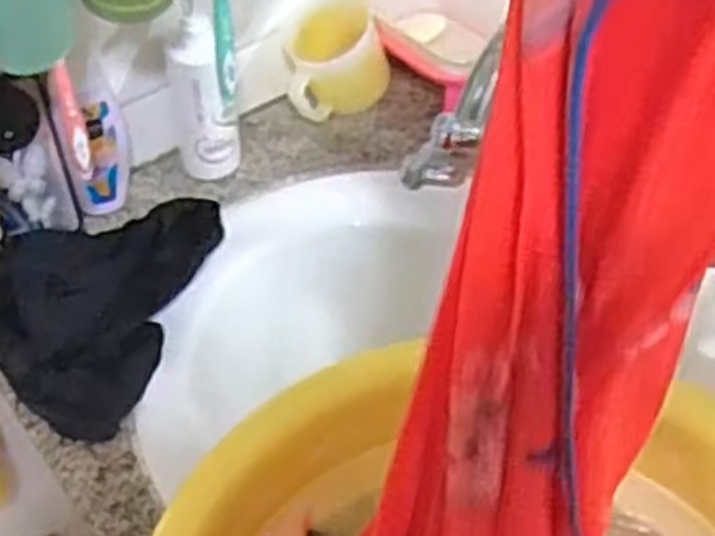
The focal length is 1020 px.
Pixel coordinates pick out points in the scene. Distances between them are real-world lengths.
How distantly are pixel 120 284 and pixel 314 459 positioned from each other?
1.028 ft

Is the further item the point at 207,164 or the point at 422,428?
the point at 207,164

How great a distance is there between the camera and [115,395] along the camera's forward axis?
30.67 inches

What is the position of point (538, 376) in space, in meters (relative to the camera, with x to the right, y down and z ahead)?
(0.055, 0.034, 0.319)

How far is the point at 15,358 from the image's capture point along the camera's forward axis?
78.1 centimetres

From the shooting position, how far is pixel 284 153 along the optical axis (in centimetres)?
98.8

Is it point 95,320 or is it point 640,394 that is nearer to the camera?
point 640,394

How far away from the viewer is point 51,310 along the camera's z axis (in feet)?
2.547

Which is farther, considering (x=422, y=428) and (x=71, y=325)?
(x=71, y=325)

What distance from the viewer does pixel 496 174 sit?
0.276 meters

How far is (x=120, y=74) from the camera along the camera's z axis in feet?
2.941

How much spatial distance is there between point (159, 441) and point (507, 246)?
54.6cm

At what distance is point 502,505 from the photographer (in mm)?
372

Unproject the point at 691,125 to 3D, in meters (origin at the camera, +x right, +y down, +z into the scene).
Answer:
(0.074, -0.032, 0.241)

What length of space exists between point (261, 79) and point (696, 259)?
0.776 metres

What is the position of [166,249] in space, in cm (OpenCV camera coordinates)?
(-15.8, -1.5, 82.8)

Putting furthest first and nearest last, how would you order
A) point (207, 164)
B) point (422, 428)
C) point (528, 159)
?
point (207, 164) → point (422, 428) → point (528, 159)

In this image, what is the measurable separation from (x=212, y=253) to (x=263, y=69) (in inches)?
9.09

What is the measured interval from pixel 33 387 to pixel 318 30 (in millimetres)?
422

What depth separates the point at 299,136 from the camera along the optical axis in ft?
3.320

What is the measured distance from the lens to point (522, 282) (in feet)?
0.953

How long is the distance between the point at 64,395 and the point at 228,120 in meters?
0.306

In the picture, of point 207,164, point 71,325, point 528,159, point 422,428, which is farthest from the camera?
point 207,164
